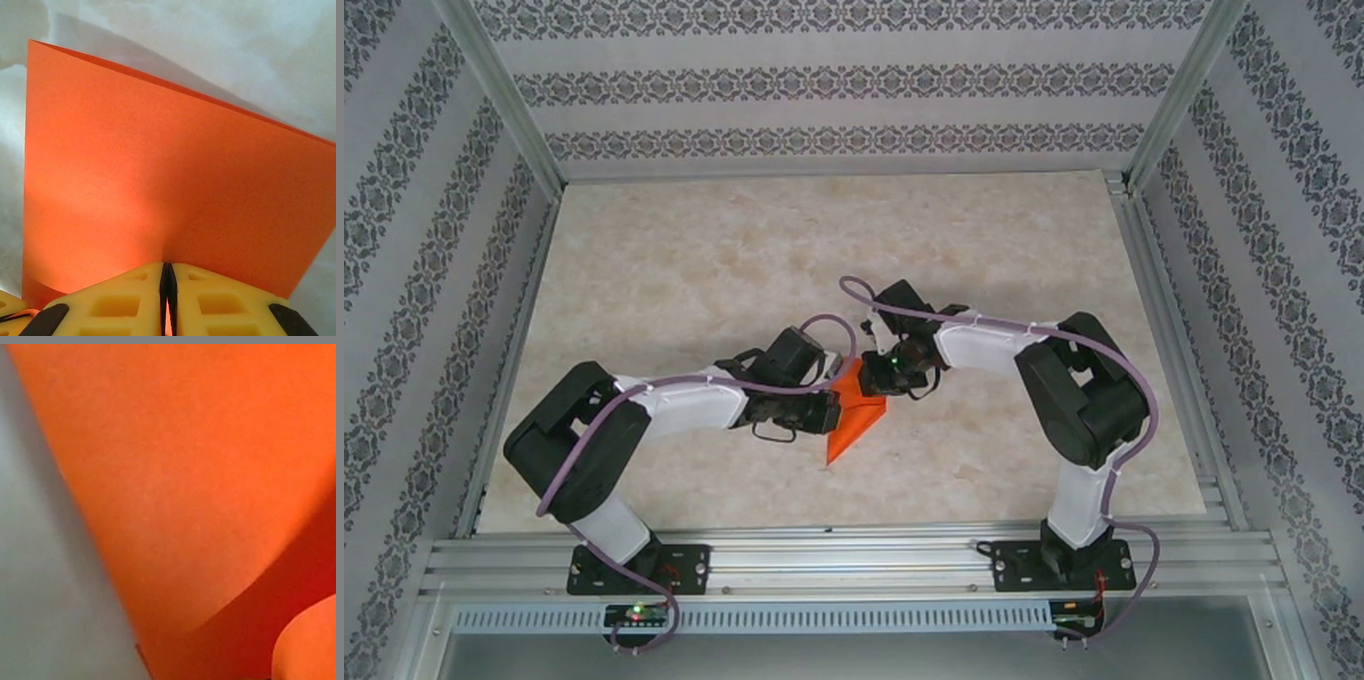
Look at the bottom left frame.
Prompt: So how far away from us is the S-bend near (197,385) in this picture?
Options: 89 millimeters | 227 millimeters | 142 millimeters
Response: 89 millimeters

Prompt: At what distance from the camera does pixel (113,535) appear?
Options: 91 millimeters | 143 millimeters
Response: 91 millimeters

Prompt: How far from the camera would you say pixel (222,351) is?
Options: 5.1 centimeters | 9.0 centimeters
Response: 9.0 centimeters

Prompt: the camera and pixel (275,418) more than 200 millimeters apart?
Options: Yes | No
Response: No

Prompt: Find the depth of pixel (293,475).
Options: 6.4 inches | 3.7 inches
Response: 3.7 inches

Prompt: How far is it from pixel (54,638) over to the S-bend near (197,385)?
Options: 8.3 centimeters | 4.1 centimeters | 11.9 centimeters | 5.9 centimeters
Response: 4.1 centimeters

